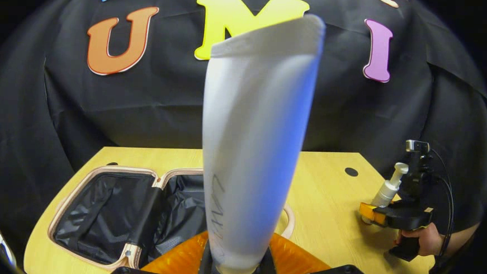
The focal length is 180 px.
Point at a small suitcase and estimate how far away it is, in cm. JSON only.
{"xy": [117, 215], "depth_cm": 28.6}
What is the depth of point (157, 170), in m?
0.495
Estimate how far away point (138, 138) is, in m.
0.572
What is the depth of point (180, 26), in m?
0.339
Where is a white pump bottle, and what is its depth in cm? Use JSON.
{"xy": [386, 193], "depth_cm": 28.4}
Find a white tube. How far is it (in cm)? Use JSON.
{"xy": [254, 142], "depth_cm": 5.4}
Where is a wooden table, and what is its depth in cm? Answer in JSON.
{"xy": [325, 215], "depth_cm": 37.6}
